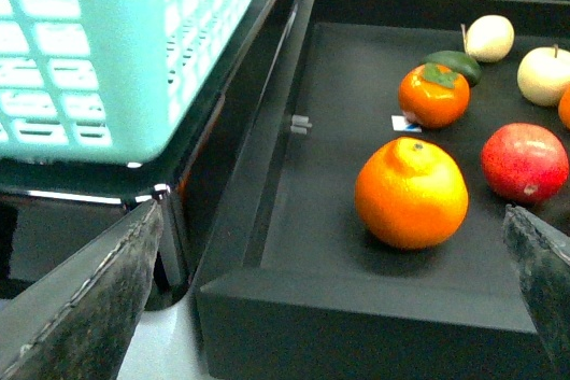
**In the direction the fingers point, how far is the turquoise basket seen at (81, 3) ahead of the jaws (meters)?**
Roughly 0.067 meters.

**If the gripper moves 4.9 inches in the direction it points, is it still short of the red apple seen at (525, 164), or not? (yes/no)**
yes

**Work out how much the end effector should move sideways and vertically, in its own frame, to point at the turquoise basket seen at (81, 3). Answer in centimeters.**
Move the gripper 8.0 centimeters left and 3.4 centimeters up.

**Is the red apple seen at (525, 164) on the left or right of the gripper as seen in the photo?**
Right, I think.

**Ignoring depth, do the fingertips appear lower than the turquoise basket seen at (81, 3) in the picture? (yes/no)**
Yes.

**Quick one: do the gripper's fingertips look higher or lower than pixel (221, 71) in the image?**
The gripper's fingertips are lower in the image.

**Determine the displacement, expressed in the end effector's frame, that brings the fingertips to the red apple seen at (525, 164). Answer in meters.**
The fingertips will meet the red apple seen at (525, 164) after a gripper-frame move of 0.206 meters right, 0.158 meters down and 0.247 meters forward.

